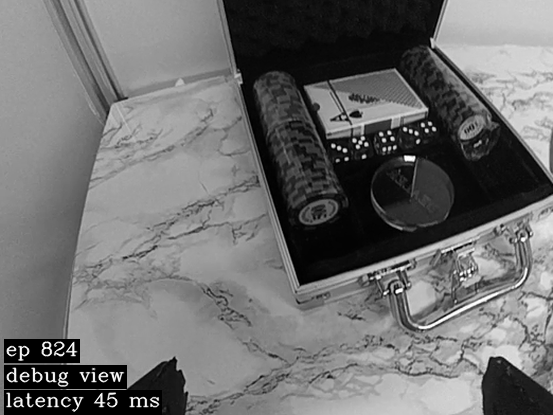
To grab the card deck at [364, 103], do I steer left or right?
right
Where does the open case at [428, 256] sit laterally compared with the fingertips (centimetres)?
right 5.8 cm
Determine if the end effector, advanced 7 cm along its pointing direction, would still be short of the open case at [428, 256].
yes
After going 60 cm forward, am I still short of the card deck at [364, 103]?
no
